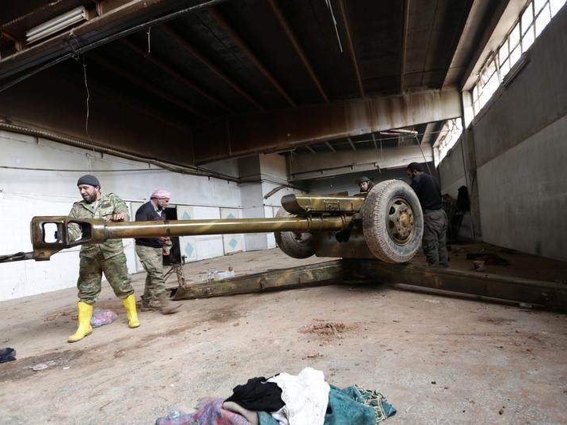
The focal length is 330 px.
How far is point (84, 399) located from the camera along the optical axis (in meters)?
2.06

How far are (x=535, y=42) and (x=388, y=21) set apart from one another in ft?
8.40

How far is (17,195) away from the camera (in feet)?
22.3

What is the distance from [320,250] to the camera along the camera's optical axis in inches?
190

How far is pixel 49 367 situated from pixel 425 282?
12.3ft

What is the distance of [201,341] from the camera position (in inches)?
116

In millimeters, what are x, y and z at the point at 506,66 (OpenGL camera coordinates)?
(4895, 3205, -7434)

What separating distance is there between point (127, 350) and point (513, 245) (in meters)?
7.87

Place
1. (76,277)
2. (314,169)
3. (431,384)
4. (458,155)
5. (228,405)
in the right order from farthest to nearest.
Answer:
(314,169), (458,155), (76,277), (431,384), (228,405)

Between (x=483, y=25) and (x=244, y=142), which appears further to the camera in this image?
(x=244, y=142)

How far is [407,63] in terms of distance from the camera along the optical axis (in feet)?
28.3

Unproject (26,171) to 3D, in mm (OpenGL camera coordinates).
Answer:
(-5595, 885, -7020)

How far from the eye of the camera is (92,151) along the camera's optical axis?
8.55 metres

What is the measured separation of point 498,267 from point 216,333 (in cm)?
467

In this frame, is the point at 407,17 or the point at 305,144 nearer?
the point at 407,17

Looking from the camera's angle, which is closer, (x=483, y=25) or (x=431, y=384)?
(x=431, y=384)

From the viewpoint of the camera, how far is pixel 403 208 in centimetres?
415

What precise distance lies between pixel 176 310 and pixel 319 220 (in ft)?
7.03

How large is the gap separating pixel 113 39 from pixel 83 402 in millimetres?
4807

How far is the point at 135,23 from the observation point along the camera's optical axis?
4628 mm

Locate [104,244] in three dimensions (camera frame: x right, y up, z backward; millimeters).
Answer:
(-1945, -346, -3519)

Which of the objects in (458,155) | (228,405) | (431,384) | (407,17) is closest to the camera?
(228,405)

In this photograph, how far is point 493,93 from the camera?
8110 mm
